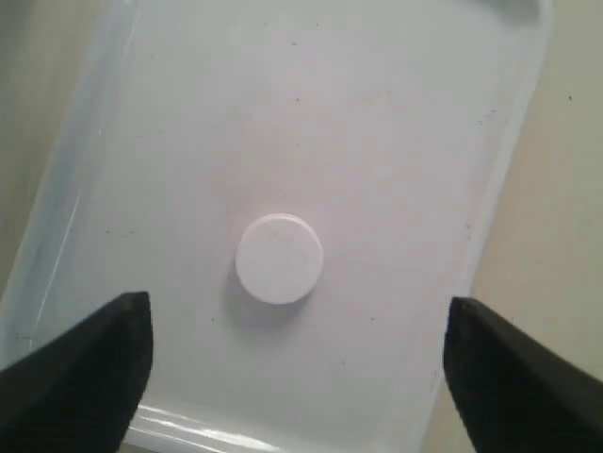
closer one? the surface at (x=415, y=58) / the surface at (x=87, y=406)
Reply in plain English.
The surface at (x=87, y=406) sits closer.
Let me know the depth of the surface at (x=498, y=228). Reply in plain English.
Approximately 22.3 centimeters.
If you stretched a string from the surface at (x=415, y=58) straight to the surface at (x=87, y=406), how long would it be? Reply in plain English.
I get 19.4 centimeters.
